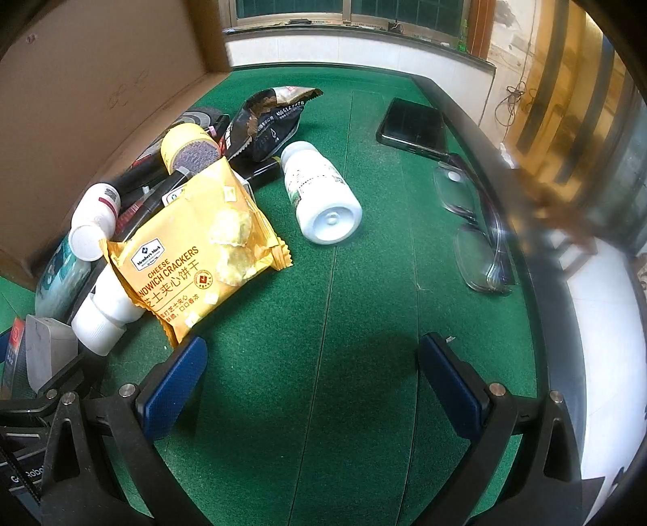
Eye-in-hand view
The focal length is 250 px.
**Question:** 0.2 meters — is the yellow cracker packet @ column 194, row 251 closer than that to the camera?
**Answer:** Yes

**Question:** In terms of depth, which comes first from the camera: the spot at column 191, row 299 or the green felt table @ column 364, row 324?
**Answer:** The spot at column 191, row 299

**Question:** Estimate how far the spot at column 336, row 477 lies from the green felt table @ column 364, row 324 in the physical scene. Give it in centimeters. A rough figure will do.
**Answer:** 9 centimeters

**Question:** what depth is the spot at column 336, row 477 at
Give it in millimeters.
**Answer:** 91 millimeters

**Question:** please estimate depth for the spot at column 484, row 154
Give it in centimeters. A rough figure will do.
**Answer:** 22 centimeters

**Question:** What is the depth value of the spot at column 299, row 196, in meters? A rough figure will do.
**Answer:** 0.15 meters

